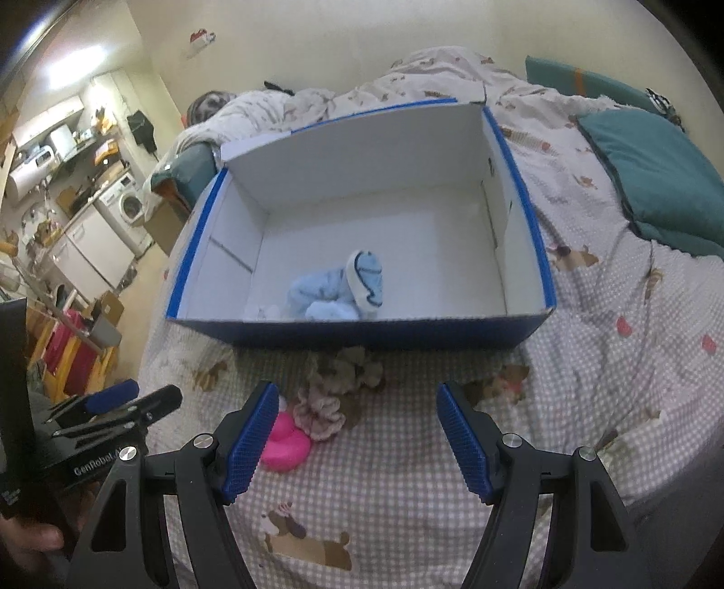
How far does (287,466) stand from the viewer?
0.654 ft

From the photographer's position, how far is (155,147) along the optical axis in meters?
2.17

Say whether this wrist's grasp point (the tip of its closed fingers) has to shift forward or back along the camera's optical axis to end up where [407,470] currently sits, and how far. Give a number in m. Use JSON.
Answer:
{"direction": "forward", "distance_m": 0.056}

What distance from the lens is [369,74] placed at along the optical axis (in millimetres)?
1143

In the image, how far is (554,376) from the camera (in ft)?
0.64

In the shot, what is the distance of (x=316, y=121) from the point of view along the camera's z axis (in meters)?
0.94

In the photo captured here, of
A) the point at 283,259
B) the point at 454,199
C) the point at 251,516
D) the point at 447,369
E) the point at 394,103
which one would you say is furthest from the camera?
the point at 394,103

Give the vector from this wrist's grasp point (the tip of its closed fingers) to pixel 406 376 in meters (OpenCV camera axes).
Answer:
(0.042, 0.022, 0.124)

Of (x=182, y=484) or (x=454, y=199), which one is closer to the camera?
(x=182, y=484)

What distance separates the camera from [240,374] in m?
0.30

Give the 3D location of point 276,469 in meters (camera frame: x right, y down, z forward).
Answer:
(-0.072, 0.133, 0.205)

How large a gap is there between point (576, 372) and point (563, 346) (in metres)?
0.03

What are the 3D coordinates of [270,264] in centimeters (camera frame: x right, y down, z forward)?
(-12.6, -6.9, 37.4)

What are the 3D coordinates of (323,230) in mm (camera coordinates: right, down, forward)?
(-49, -114, 364)

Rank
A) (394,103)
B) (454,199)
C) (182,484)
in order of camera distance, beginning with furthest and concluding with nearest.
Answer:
1. (394,103)
2. (454,199)
3. (182,484)

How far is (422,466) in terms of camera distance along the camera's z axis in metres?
0.18

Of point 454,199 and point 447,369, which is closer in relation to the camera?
point 447,369

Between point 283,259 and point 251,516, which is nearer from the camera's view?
point 251,516

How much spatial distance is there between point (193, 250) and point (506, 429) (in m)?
0.35

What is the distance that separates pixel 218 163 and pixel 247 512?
80.7 cm

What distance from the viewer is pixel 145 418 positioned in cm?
13.0

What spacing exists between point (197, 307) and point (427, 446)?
275mm

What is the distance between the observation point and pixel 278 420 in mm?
216

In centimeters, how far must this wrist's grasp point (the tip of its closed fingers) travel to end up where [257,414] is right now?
5.4

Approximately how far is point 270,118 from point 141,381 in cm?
112.4

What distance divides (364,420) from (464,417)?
6.41 inches

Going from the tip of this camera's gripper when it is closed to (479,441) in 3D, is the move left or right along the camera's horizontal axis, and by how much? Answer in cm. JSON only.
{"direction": "right", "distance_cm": 3.6}
